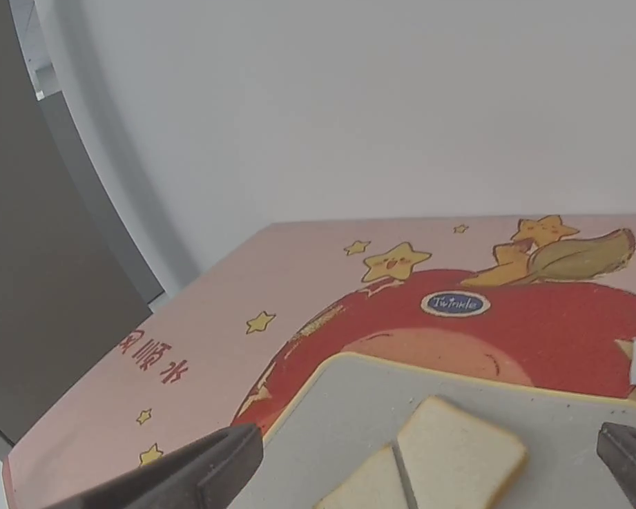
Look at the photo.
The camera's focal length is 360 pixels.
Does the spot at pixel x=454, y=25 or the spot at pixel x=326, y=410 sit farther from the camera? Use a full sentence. Of the spot at pixel x=454, y=25 and the spot at pixel x=326, y=410, the more remote from the camera is the spot at pixel x=454, y=25.
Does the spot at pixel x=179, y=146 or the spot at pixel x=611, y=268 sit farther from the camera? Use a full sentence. Of the spot at pixel x=179, y=146 and the spot at pixel x=611, y=268, the more remote from the camera is the spot at pixel x=179, y=146.
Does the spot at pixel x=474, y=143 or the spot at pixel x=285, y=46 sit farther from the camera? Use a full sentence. Of the spot at pixel x=474, y=143 and the spot at pixel x=285, y=46, the more remote from the camera is the spot at pixel x=285, y=46.
